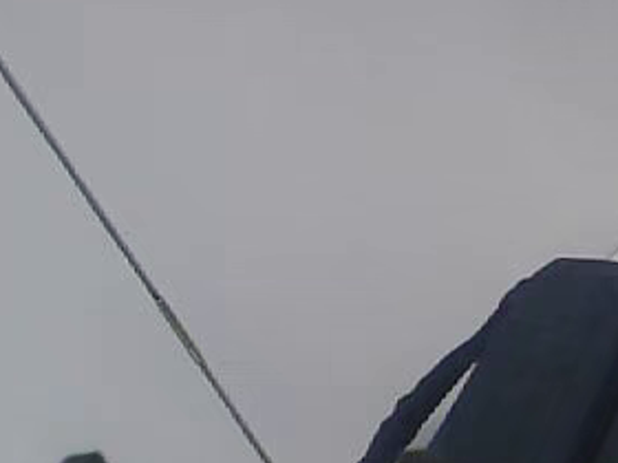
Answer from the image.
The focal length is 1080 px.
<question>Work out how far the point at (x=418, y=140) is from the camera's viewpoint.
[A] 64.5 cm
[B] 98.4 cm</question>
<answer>[A] 64.5 cm</answer>
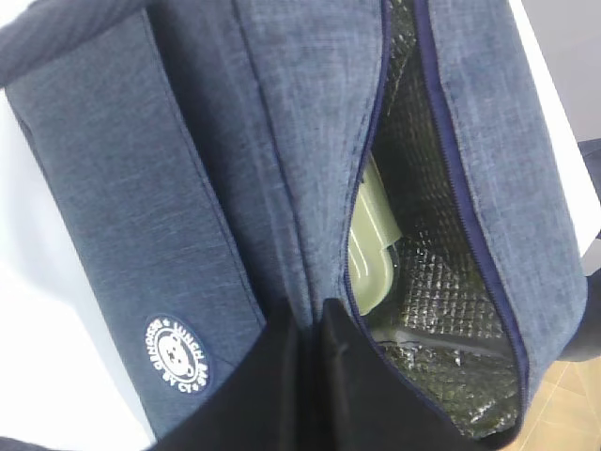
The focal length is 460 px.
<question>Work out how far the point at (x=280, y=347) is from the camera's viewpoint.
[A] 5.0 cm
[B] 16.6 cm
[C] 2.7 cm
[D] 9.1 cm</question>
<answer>[D] 9.1 cm</answer>
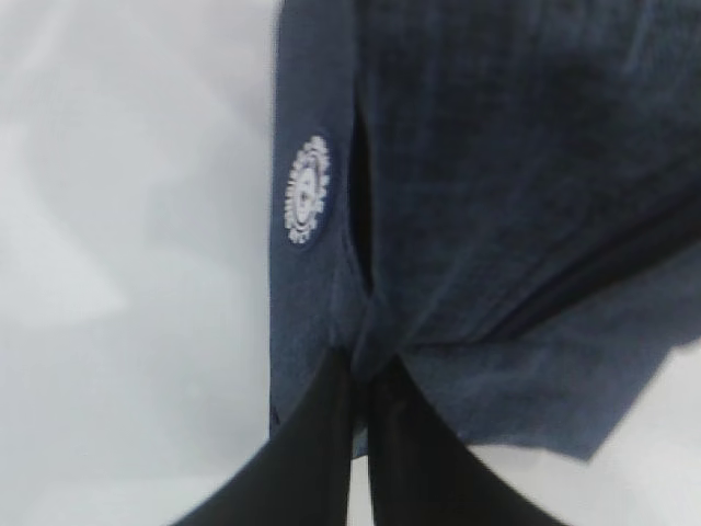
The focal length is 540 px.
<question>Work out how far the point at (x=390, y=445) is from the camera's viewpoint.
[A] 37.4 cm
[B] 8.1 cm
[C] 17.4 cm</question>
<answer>[B] 8.1 cm</answer>
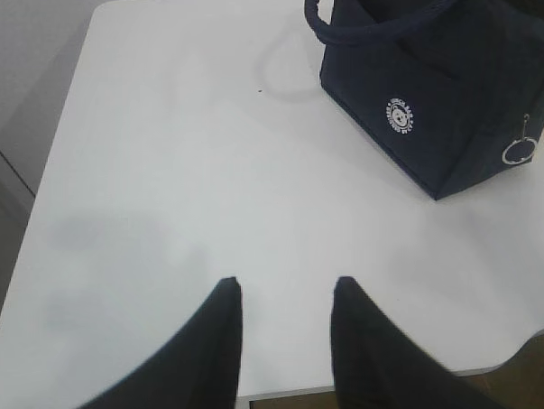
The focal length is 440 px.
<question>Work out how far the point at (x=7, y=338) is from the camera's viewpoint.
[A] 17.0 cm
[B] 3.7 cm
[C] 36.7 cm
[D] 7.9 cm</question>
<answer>[C] 36.7 cm</answer>
